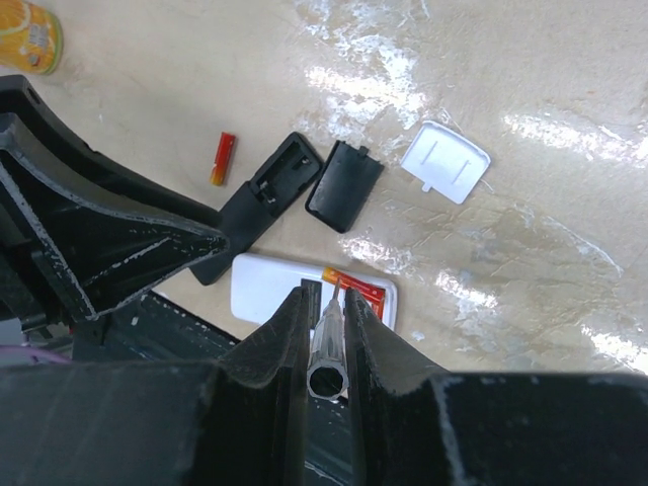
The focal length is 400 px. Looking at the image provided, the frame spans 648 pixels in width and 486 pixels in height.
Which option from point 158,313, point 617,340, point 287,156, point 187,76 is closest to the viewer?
point 617,340

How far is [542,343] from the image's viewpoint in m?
0.242

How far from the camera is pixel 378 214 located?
27.8 cm

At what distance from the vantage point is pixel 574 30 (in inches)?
8.54

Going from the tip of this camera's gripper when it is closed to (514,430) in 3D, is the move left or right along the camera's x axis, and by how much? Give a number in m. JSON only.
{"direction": "right", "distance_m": 0.016}

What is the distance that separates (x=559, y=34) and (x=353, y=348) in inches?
8.97

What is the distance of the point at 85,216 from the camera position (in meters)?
0.177

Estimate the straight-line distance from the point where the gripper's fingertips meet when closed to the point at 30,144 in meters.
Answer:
0.128

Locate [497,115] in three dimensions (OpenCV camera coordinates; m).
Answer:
(0.100, -0.080, 0.239)

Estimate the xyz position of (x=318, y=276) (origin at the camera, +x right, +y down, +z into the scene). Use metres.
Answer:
(-0.010, 0.020, 0.284)

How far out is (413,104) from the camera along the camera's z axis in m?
0.259

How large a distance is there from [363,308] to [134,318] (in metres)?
0.348

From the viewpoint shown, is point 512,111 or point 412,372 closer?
point 412,372

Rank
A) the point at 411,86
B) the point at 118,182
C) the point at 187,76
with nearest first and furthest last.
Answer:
the point at 118,182, the point at 411,86, the point at 187,76

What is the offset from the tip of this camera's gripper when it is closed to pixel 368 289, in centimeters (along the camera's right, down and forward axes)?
(2.6, 0.9, 12.0)

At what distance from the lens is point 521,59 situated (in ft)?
0.753

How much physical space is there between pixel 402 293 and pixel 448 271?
0.035m

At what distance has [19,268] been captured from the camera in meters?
0.169

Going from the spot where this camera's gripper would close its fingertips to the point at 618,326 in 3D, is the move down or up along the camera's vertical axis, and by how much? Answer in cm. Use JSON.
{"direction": "down", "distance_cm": 2.6}

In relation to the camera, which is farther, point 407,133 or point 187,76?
point 187,76

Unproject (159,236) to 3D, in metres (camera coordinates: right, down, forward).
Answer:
(-0.088, -0.007, 0.203)

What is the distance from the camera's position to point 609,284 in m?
0.224

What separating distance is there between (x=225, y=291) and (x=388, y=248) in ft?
0.499

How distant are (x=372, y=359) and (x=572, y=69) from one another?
0.224 m

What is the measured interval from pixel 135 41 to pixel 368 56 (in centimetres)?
23.0

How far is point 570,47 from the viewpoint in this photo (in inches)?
8.61

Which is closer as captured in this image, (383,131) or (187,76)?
(383,131)
